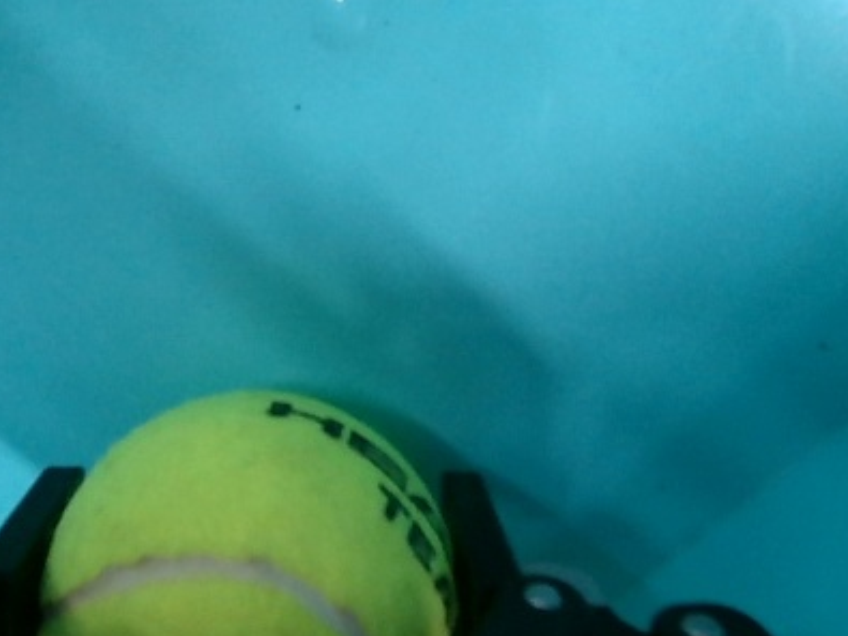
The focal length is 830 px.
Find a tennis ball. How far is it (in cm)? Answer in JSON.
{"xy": [247, 566], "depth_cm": 10.8}
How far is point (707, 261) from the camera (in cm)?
13.2
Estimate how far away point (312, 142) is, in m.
0.14
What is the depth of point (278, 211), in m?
0.14
